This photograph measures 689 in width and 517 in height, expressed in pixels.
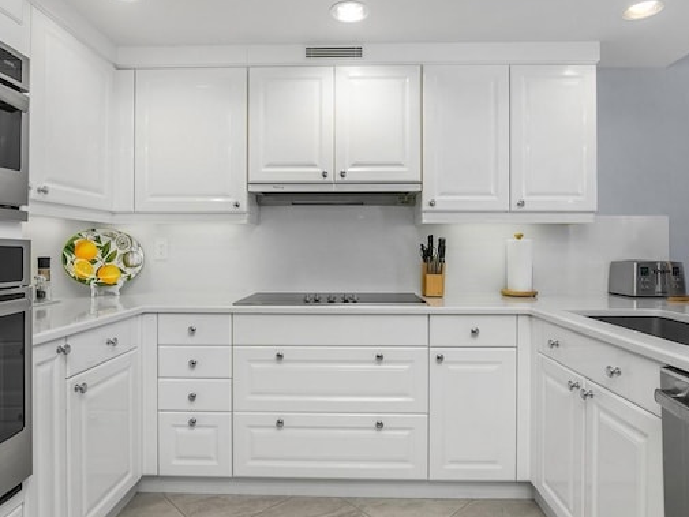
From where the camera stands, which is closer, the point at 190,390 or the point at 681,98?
the point at 190,390

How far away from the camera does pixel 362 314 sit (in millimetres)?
2148

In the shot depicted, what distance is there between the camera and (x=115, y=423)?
1854 mm

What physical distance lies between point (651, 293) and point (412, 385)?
1.33 m

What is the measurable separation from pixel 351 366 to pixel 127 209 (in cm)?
139

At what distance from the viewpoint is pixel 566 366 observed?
1.81 meters

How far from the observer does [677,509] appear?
3.82 feet

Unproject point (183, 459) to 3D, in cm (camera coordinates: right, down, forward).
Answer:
(-74, 92, 214)

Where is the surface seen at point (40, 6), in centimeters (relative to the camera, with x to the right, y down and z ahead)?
(-118, -98, 175)

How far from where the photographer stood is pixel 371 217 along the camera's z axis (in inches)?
107

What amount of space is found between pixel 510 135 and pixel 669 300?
43.0 inches

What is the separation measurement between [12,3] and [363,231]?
1.92 m

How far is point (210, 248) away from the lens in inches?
107

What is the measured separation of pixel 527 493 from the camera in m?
2.24

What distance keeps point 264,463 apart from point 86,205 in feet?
4.71

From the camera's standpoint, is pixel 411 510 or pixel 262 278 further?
pixel 262 278

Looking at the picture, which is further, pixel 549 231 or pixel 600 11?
pixel 549 231

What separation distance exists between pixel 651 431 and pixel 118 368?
5.96ft

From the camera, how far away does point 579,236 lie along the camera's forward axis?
2755 mm

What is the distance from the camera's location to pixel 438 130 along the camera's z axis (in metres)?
2.40

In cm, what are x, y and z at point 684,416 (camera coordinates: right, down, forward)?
(76, 35, 111)
